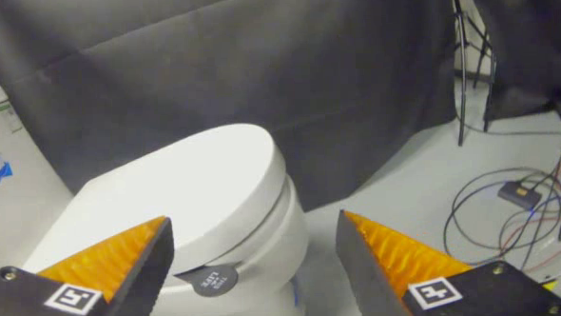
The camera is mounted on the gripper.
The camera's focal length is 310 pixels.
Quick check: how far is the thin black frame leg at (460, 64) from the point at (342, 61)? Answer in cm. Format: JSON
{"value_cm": 49.2}
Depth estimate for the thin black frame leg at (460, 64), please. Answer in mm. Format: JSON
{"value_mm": 903}
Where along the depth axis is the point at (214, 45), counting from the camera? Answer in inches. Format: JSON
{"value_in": 27.1}
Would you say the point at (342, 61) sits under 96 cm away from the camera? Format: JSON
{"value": true}
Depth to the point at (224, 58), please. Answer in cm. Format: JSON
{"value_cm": 70.9}
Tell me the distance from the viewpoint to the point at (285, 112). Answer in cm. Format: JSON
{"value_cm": 80.4}
